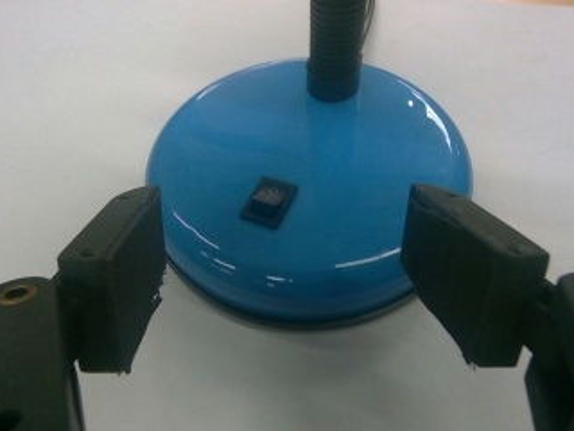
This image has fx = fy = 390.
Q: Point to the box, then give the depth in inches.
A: I don't see the box anywhere in the frame.
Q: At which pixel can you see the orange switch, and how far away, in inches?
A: I don't see any orange switch in this image.
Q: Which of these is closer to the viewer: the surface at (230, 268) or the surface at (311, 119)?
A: The surface at (230, 268)
